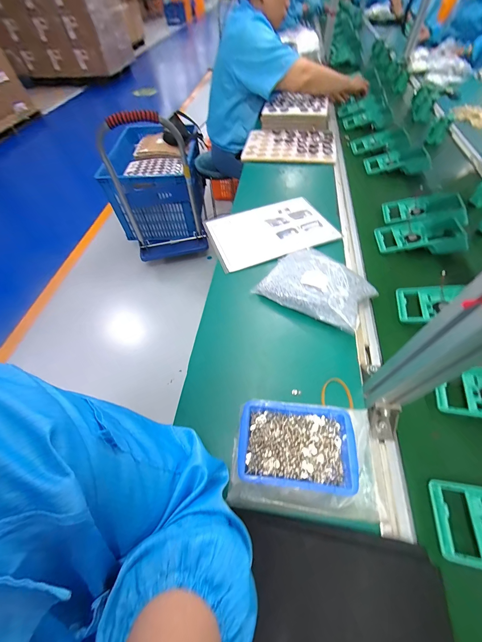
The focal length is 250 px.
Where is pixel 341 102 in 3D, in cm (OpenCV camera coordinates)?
(45.6, -99.7, 113.2)

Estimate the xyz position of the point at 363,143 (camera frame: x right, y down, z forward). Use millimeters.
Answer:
(435, -634, 885)

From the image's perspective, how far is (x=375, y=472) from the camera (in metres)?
0.35

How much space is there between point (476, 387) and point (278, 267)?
0.40 m

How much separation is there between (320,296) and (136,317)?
167.7cm

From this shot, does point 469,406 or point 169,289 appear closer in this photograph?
point 469,406

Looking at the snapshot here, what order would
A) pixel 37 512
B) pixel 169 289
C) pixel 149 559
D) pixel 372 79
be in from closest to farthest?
pixel 37 512, pixel 149 559, pixel 372 79, pixel 169 289

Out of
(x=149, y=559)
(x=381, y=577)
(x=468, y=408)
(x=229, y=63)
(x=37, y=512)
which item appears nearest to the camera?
(x=37, y=512)

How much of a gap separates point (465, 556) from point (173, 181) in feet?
4.87

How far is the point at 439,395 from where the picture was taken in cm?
39.3

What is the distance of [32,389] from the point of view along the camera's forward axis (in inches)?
6.87

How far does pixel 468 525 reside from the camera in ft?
1.00

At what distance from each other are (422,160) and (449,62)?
1164mm

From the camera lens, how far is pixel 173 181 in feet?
4.06

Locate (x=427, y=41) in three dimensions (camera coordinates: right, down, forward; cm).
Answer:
(122.2, -183.8, 163.3)

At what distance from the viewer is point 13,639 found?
0.440ft

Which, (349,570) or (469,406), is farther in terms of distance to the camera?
(469,406)

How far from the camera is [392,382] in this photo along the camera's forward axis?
12.66 inches

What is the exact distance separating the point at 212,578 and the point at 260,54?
1.47 metres

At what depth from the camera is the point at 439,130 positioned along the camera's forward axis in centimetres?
86.8

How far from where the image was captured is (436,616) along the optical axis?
25.4cm

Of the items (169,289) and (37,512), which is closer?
(37,512)

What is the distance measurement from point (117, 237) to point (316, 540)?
72.46 inches
